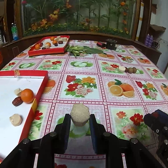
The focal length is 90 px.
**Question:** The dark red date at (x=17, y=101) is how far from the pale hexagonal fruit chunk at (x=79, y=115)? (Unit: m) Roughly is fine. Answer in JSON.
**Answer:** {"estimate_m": 0.17}

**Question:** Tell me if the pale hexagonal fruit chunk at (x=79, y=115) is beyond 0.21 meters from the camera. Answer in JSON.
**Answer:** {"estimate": false}

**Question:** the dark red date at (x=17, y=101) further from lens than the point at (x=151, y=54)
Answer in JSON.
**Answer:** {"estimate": false}

